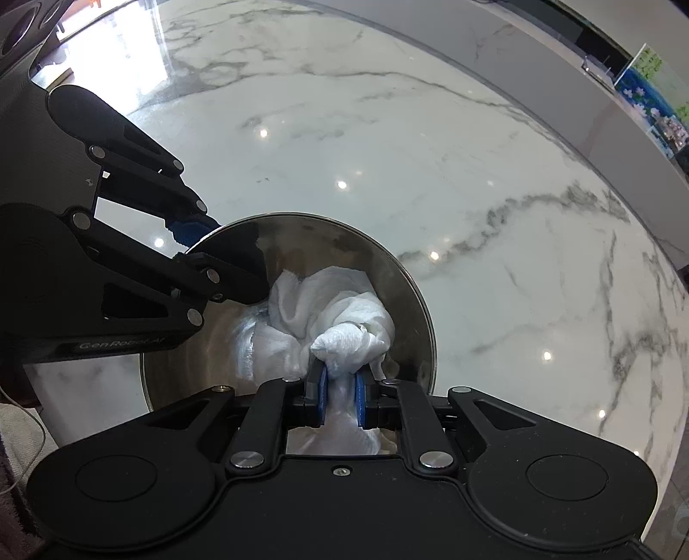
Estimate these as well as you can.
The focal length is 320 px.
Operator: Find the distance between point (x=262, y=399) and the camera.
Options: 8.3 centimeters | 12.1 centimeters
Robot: 8.3 centimeters
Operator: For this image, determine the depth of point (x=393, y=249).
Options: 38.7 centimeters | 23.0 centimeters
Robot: 23.0 centimeters
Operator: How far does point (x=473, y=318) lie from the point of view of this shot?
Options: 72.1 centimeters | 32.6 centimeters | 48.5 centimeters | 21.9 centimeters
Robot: 21.9 centimeters
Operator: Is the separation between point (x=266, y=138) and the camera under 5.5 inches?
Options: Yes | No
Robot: No
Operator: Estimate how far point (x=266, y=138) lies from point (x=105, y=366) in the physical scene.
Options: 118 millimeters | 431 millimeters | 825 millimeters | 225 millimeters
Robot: 225 millimeters
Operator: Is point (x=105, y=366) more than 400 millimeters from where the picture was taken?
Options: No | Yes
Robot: No
